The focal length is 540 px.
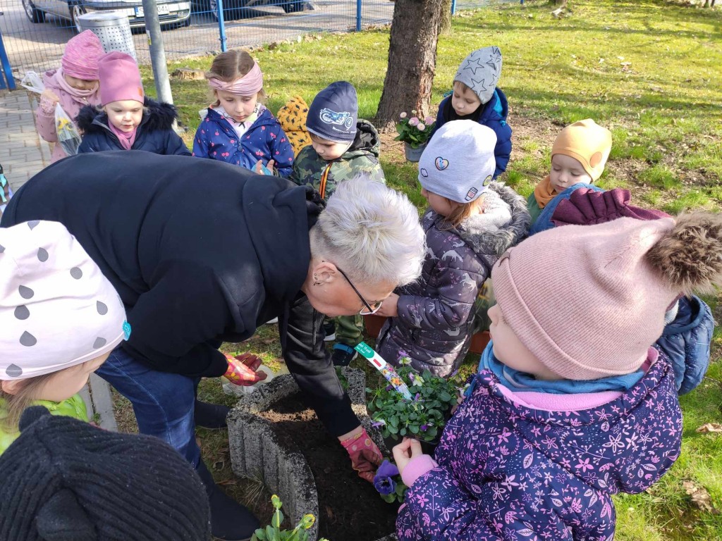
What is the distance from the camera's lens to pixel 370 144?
3.67 m

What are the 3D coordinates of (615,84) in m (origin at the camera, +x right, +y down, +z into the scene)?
(4.24, -3.09, 8.99)

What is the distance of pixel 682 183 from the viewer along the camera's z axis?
5.49 m

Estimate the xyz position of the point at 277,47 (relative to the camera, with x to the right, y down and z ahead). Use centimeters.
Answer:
(-162, -431, 1045)

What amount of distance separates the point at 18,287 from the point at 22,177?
16.6 ft

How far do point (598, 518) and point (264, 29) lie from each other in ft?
39.1

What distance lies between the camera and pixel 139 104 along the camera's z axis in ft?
11.5

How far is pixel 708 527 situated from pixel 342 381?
1803 millimetres

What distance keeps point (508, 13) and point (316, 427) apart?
14939 mm

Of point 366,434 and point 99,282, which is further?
point 366,434

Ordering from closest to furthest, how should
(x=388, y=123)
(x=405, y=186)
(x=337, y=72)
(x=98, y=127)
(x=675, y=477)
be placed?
1. (x=675, y=477)
2. (x=98, y=127)
3. (x=405, y=186)
4. (x=388, y=123)
5. (x=337, y=72)

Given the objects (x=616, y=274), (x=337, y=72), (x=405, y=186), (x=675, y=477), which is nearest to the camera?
(x=616, y=274)

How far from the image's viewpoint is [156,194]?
5.61 feet

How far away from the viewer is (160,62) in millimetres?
5664

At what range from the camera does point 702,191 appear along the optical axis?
5297 mm

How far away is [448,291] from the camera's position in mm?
2488

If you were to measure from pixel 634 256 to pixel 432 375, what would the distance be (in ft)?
4.71

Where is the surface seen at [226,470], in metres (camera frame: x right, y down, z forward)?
(-0.68, 1.01, 2.72)

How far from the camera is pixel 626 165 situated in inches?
233

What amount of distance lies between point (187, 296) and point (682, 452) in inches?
105

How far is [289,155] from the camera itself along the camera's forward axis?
3.95 meters

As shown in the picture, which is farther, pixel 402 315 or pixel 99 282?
pixel 402 315
